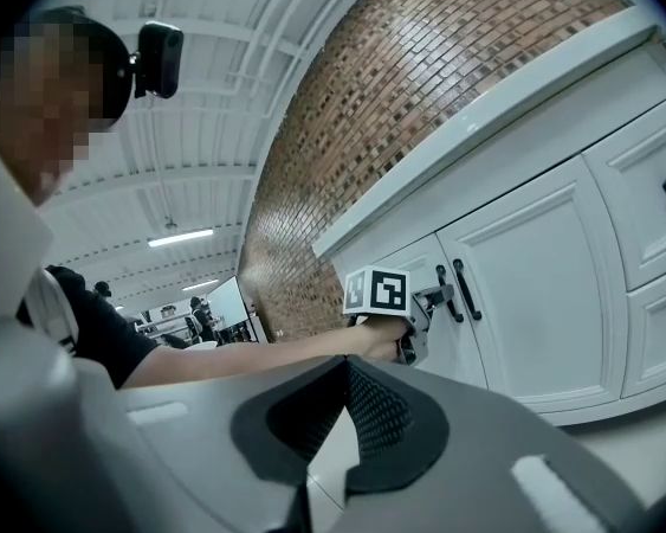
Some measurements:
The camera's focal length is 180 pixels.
**Not the pixel distance, the real one: how far is pixel x=375, y=106 from pixel x=338, y=204? Give it in millimeters. Tell me briefly.**
Straight-line distance, pixel x=375, y=106 to pixel x=338, y=204: 684 mm.

**Not the pixel distance, the real one: how far is pixel x=335, y=350 from pixel x=500, y=175? Give it in millimeters. Tell me briefly.**
Straight-line distance, pixel x=335, y=350 to pixel x=500, y=175: 381 mm.

**Not the pixel distance, the real one: how far is pixel x=254, y=187 from pixel x=450, y=372? Give it in millimeters. Tell me briefly.**
Straight-line distance, pixel x=254, y=187 to pixel x=450, y=372: 3276 mm.

**depth of pixel x=450, y=372
Give it in millimeters. Use a full sentence.**
From the viewpoint of this photo, pixel x=450, y=372 is 334 mm away.

**In terms of distance to the camera, which is greater: pixel x=257, y=231 or pixel x=338, y=204? Use a full sentence.**
Between pixel x=338, y=204 and pixel x=257, y=231, the one that lies farther from the camera is pixel x=257, y=231.

**Give me the depth of pixel x=254, y=187. Give it in millimeters. Use a full sentence.**
Judging by eye, pixel x=254, y=187 is 2741 mm from the camera.

